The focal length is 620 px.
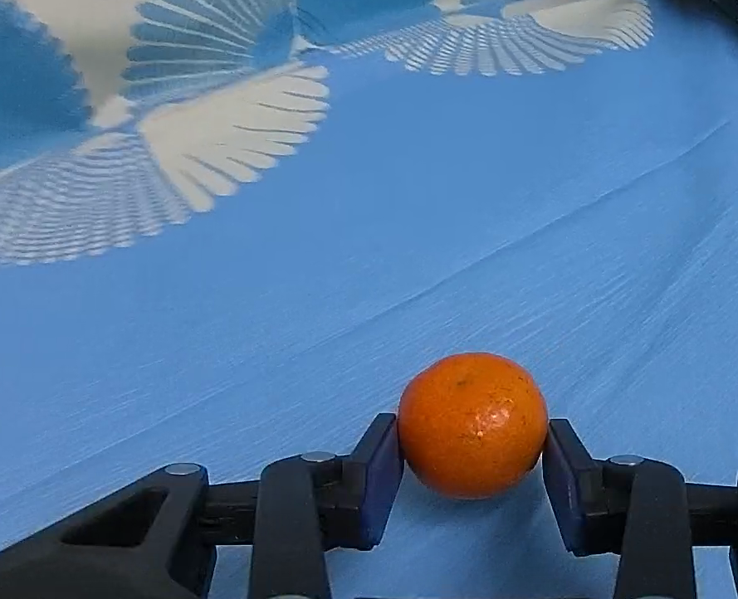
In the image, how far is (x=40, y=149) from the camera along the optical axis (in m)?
0.38

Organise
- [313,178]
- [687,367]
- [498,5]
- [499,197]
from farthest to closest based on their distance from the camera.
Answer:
[498,5], [313,178], [499,197], [687,367]

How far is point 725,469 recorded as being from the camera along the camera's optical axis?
15.8cm

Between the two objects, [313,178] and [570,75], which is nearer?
[313,178]

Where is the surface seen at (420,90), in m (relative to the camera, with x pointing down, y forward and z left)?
(-0.129, 0.368, -0.029)

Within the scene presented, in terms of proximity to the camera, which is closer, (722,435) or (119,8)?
(722,435)

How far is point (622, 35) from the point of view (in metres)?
0.41

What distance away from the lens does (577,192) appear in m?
0.27

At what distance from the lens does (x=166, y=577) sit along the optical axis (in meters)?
0.07

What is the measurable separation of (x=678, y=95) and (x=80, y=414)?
363mm

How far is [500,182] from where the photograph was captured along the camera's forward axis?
0.935ft

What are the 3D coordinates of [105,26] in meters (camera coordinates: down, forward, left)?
(-0.182, 0.371, 0.187)

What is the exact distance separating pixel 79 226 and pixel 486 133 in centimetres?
22.4

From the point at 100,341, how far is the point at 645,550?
0.23 metres

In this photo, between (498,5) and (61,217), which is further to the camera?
(498,5)

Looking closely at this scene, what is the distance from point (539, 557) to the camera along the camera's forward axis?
15.3 centimetres

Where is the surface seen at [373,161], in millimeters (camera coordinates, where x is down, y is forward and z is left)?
(-70, 313, -1)

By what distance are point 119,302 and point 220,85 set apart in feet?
0.71

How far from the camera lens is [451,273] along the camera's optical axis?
242 millimetres

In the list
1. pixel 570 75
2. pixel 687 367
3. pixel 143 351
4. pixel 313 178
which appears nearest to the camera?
pixel 687 367

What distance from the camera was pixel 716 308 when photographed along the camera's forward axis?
0.21m

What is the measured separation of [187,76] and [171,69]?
14mm

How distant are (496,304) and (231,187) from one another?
0.511 ft
